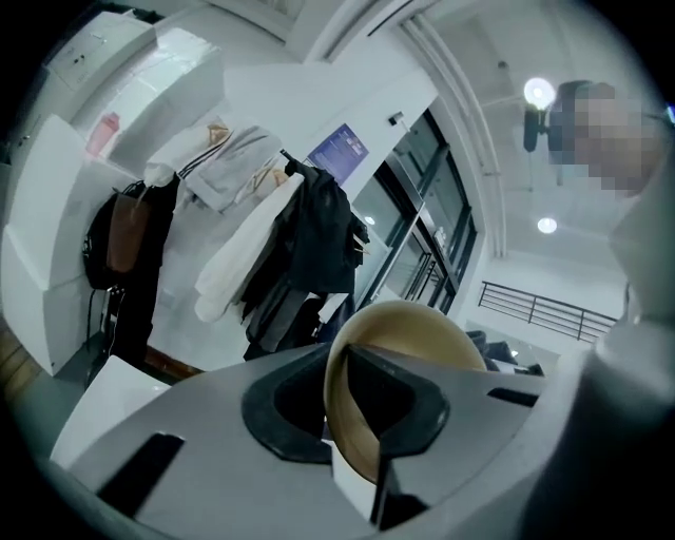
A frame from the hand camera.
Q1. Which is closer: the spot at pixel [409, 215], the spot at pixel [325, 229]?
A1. The spot at pixel [325, 229]

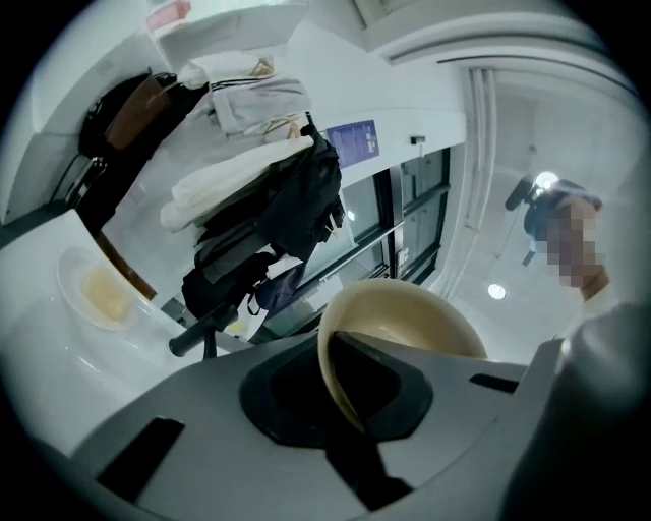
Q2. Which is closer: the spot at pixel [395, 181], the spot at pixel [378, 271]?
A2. The spot at pixel [395, 181]

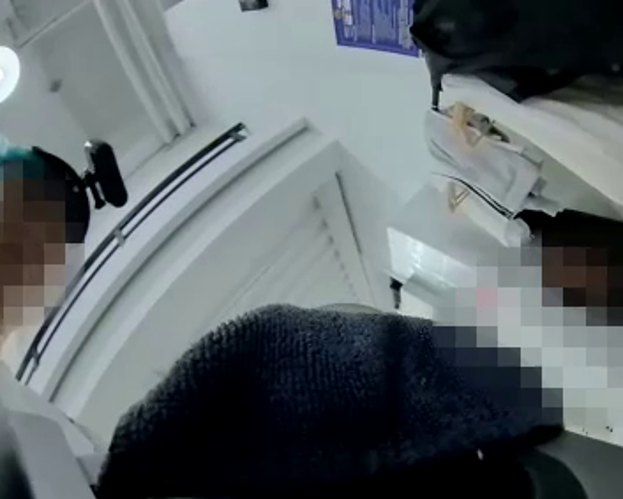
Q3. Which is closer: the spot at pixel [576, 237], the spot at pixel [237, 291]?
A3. The spot at pixel [576, 237]

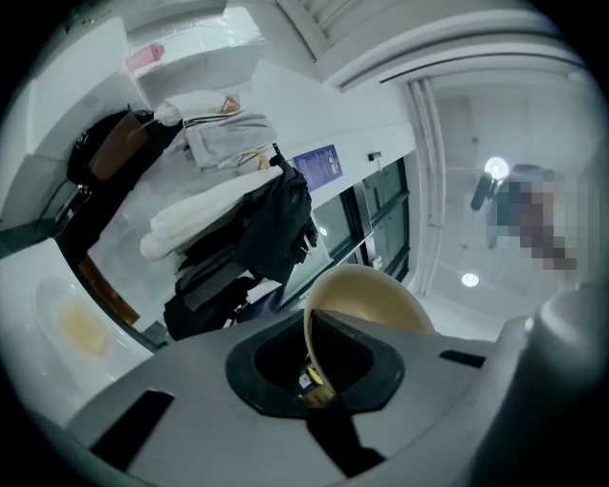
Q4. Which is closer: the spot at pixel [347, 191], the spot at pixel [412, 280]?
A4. The spot at pixel [347, 191]

